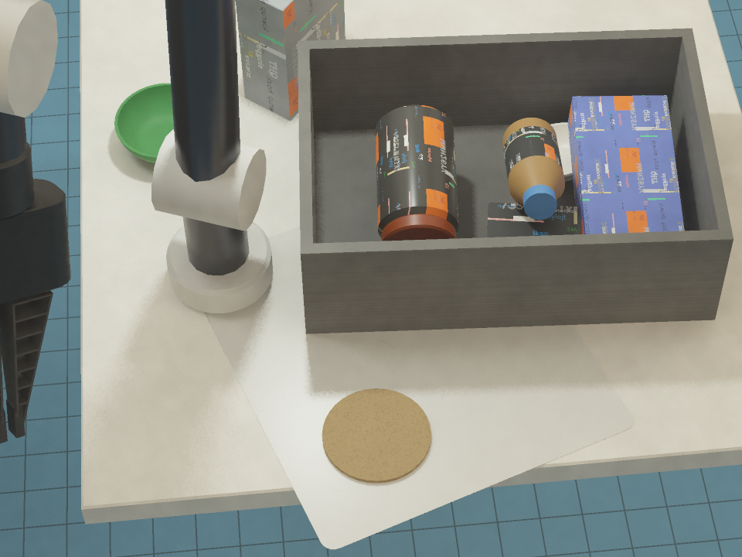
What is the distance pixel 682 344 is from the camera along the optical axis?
1.70 meters

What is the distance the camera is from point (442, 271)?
1642 millimetres

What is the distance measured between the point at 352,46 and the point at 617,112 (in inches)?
10.22

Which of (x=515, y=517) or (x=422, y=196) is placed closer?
(x=422, y=196)

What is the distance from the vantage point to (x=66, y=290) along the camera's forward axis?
2565mm

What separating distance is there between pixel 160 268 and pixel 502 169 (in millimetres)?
352

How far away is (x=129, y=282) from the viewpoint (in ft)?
5.74

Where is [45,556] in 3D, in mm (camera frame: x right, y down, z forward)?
(-407, 348, 2311)

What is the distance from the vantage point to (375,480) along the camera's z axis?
63.33 inches

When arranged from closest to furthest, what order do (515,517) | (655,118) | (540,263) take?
1. (540,263)
2. (655,118)
3. (515,517)

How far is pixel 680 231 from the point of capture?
63.96 inches

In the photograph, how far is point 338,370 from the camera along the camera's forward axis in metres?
1.68

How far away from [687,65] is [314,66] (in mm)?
357

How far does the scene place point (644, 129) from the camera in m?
1.74

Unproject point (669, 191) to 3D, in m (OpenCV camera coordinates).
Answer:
(0.276, -0.080, 1.705)

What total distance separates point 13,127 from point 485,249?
1.820 feet

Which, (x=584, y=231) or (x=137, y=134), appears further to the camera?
(x=137, y=134)
